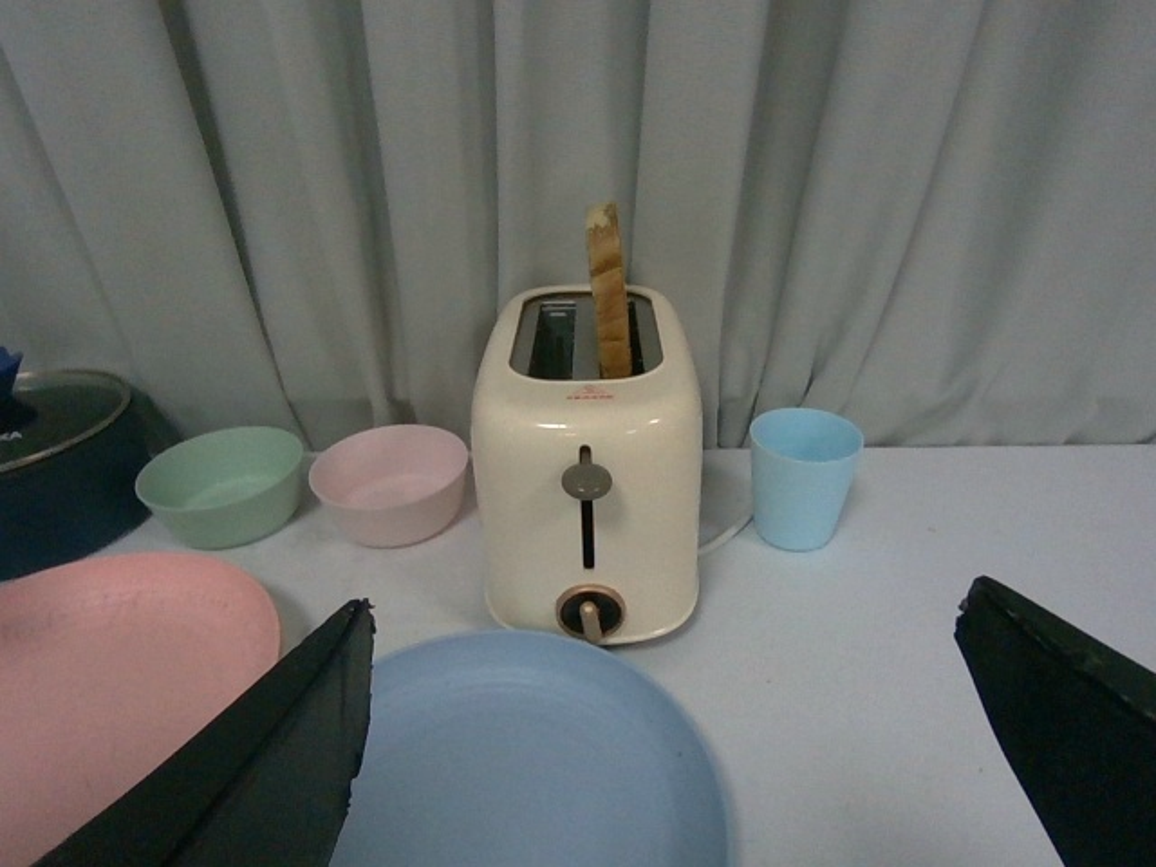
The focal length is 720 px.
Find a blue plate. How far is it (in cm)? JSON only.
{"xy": [524, 748], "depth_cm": 36.8}
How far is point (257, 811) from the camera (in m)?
0.073
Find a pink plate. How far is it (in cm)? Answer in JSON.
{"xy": [127, 649], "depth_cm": 44.0}
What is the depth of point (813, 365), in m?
0.569
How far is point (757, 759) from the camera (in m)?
0.367
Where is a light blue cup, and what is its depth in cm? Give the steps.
Location: (801, 495)
Opposite edges: (806, 409), (806, 550)
Size in the image = 550 - 409 = 141 px
True size ≈ 10.0 cm
Distance from the camera = focal length * true size / size in the image = 720 * 10.0 / 141 = 51.1 cm
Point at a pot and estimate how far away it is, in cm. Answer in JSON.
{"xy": [74, 452], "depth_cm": 49.2}
